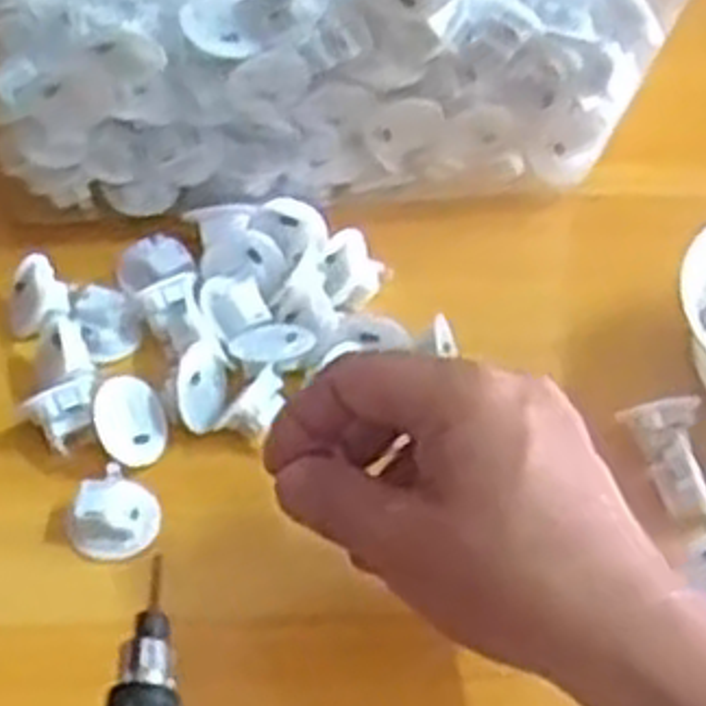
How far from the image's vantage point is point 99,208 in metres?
0.578

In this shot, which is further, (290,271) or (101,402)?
(290,271)

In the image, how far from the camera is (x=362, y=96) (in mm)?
559

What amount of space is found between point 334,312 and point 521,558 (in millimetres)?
197

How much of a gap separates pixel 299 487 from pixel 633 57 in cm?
23.8

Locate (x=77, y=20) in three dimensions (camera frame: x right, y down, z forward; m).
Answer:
(-0.106, -0.127, 0.533)

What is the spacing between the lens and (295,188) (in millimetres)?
600

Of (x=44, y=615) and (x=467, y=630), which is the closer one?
(x=467, y=630)

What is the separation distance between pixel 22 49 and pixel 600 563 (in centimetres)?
29.8

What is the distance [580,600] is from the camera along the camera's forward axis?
37.7cm

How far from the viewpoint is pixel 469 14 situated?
21.34 inches

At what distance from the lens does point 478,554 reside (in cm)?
39.4

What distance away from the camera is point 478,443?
407 millimetres

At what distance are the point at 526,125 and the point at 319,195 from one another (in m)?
0.092

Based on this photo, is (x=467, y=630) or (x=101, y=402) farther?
(x=101, y=402)

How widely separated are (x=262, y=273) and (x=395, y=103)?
0.085 m

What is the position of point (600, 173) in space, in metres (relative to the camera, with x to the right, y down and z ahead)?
(0.126, -0.092, 0.732)

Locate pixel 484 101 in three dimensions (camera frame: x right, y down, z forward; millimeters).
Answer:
(52, -100, 567)

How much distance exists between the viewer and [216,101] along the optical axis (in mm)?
525

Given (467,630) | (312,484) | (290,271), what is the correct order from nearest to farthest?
1. (467,630)
2. (312,484)
3. (290,271)

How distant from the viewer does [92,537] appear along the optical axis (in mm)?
492

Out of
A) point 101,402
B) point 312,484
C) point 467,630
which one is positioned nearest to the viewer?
point 467,630

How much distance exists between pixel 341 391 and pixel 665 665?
0.131 m
